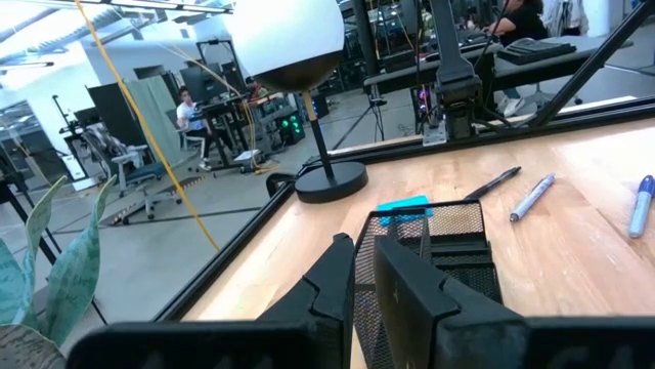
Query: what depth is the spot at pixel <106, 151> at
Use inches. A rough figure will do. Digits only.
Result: 143
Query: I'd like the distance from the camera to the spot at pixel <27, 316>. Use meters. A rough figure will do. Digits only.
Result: 0.18
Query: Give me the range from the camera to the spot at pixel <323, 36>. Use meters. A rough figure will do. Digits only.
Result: 0.55
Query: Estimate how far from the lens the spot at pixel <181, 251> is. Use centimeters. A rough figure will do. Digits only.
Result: 276
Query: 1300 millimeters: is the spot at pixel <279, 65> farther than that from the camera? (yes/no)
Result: no
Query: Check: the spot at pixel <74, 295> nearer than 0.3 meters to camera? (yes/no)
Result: yes
